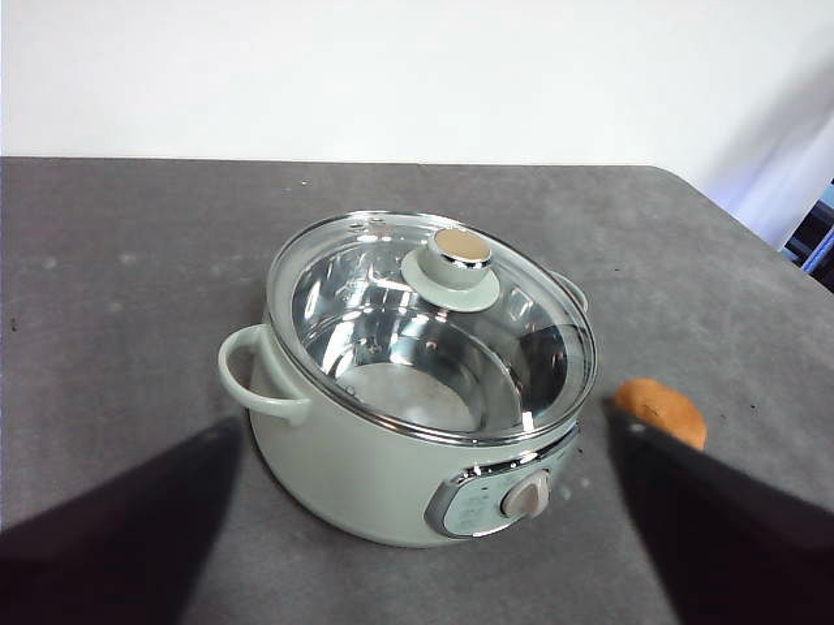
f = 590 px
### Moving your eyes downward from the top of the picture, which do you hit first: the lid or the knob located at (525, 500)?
the lid

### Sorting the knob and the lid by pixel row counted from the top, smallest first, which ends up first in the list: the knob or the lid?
the lid

